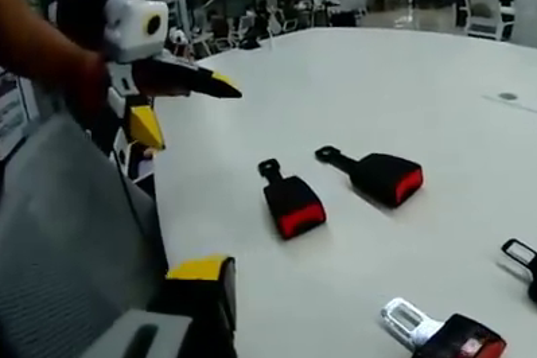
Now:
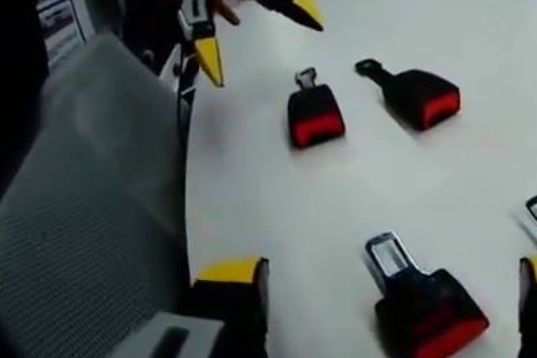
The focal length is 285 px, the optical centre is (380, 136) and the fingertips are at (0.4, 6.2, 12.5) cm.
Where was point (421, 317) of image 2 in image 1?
[452, 352]
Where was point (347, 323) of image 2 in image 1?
out of view
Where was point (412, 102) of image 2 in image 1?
[381, 184]
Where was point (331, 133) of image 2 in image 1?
[315, 222]
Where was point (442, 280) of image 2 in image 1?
[458, 321]
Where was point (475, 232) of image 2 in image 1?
[466, 281]
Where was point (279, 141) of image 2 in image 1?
[265, 236]
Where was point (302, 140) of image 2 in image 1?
[288, 231]
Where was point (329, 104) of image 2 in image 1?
[307, 194]
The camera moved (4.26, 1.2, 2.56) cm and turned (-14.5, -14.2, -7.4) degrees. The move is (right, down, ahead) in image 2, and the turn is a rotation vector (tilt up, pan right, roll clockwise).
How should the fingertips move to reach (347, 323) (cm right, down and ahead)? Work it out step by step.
Same point in image 1: out of view, so can't triangulate
Estimated depth ≈ 14.1 cm
Right of the camera ≈ -1.9 cm
Down from the camera ≈ 11.1 cm
Offset = (right, down, depth) - fingertips = (-1.9, 11.1, 14.1) - (0.4, 6.2, 12.5) = (-2.3, 4.9, 1.6) cm
Between the fingers? no
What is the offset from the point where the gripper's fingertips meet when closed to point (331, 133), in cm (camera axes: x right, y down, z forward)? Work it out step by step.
Same point in image 1: (315, 222)
Lens distortion: too large to triangulate
Estimated depth ≈ 25.6 cm
Right of the camera = (x - centre x) · depth / focal length = (331 - 380) · 25.6 / 285 = -4.4 cm
Down from the camera = (y - centre y) · depth / focal length = (133 - 136) · 25.6 / 285 = -0.3 cm
Offset = (right, down, depth) - fingertips = (-4.4, -0.3, 25.6) - (0.4, 6.2, 12.5) = (-4.8, -6.5, 13.1) cm
Between the fingers? no
